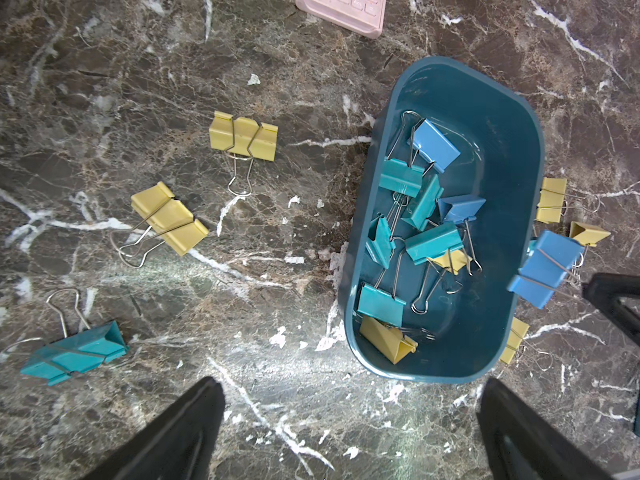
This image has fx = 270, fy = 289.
Input: from the fingertips, is the dark teal storage box located at (490, 122) under 7.2 inches away
(Y/N)
Output: N.
Input: Is the yellow clip located at (391, 342) found on the right side of the jaws from the camera's view? (Y/N)
Output: Y.
Input: distance left right from fingers to the teal clip located at (428, 244)?
Output: Right 3.1 inches.
